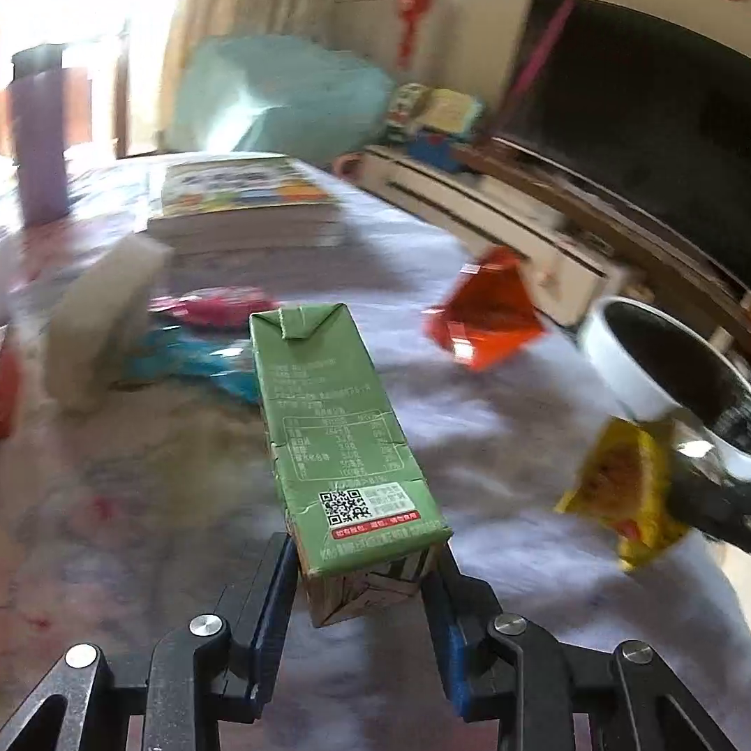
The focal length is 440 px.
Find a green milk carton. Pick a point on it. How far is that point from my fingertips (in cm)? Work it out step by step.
Where the fingertips would meet: at (357, 545), depth: about 13.1 cm
Green milk carton: at (338, 430), depth: about 10.4 cm
Forward = object depth - fingertip depth = 10.4 - 13.1 = -2.7 cm
Right of the fingertips: about -0.5 cm
Down from the fingertips: about -3.5 cm
Total distance = sqrt(forward^2 + right^2 + down^2) = sqrt((-2.7)^2 + (-0.5)^2 + (-3.5)^2) = 4.4 cm
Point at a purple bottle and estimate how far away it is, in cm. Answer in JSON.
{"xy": [38, 145], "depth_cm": 24.3}
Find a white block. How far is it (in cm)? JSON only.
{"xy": [102, 326], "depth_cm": 15.1}
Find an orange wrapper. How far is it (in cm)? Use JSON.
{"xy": [484, 320], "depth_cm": 21.8}
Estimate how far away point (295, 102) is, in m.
1.265
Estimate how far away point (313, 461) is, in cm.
9.8
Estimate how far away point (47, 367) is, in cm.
15.0
